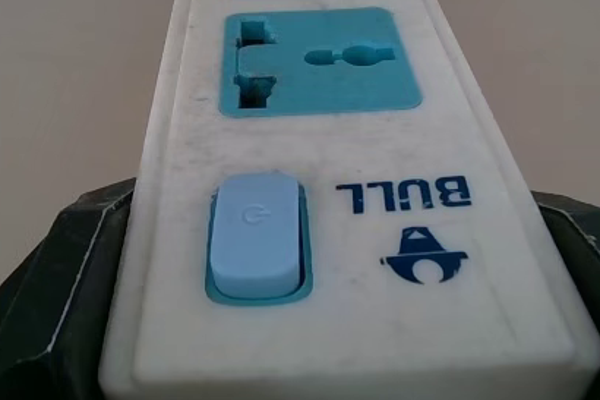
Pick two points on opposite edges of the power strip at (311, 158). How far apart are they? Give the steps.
Real size ≈ 5.6 cm
Edge pixels: (148, 127), (533, 200)
Apparent size = sqrt((533 - 148)^2 + (200 - 127)^2) = 392 px
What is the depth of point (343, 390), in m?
0.062
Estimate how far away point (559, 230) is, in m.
0.075
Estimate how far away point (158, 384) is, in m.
0.060
